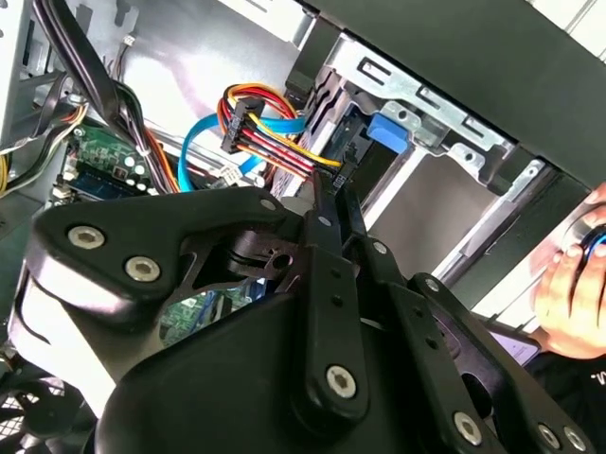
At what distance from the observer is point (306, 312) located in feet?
0.263

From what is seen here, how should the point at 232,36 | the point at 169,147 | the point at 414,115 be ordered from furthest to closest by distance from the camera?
the point at 169,147 > the point at 232,36 > the point at 414,115

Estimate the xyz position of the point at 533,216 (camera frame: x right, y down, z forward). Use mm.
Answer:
(97, -3, 156)

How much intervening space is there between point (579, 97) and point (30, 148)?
36.6 cm

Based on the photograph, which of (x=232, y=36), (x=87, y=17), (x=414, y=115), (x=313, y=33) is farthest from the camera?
(x=232, y=36)

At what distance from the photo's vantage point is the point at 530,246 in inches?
6.45

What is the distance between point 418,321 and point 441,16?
97 mm

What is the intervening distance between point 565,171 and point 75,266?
6.63 inches

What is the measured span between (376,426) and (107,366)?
5.0cm

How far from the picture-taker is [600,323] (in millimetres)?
353

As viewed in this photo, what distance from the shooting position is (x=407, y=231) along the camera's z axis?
261 mm

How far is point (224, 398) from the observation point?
62mm

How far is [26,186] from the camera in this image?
32.4 cm

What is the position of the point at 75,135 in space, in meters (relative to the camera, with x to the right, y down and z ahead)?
(-0.179, -0.070, 0.294)

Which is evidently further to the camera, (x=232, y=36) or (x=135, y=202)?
(x=232, y=36)

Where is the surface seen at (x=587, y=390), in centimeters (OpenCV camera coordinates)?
(38.7, 22.5, 50.2)

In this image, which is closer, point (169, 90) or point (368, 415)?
point (368, 415)

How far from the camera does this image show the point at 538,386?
0.311 feet

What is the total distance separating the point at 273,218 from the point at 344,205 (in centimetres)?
4.7

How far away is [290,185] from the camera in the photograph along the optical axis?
0.178 m

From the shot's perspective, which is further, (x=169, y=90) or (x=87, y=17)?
(x=169, y=90)

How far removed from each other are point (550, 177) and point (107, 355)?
0.542 ft

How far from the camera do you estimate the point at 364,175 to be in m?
0.168
